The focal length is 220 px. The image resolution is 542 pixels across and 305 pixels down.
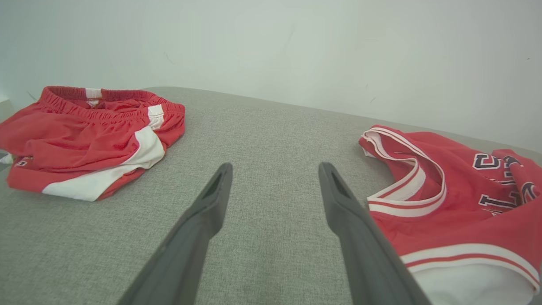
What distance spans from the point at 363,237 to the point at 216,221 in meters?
0.054

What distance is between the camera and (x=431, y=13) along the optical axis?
0.521 m

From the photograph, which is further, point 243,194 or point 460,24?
point 460,24

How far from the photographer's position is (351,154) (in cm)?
31.1

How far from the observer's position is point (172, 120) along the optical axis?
287 millimetres

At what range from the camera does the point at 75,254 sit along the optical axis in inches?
6.36

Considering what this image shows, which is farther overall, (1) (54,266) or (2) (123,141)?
(2) (123,141)

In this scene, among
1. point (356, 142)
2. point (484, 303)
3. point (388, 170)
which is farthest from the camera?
point (356, 142)

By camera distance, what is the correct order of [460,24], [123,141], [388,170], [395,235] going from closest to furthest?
[395,235], [123,141], [388,170], [460,24]

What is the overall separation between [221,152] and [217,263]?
0.144 m

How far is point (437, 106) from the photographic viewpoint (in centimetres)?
63.2

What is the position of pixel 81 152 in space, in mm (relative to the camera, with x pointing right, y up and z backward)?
(-196, 1, -215)

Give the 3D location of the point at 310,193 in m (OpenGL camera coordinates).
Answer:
(0.044, -0.046, -0.238)

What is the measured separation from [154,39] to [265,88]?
32.4 cm

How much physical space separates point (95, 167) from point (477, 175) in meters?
0.426

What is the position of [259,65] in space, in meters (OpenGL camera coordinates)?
(-0.031, 0.244, -0.607)

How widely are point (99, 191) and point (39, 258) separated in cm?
6.6

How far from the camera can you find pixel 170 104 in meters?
0.296

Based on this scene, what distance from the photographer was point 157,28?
1.861 feet

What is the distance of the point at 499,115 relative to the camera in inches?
24.70

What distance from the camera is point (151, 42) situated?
58.4 centimetres

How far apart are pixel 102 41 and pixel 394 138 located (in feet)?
2.481

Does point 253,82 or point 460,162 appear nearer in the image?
point 460,162
